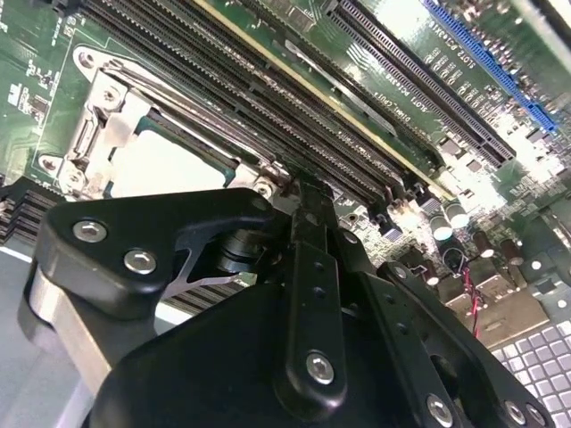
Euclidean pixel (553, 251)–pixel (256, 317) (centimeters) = 15
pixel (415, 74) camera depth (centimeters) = 12
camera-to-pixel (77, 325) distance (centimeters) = 7
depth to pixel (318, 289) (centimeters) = 9
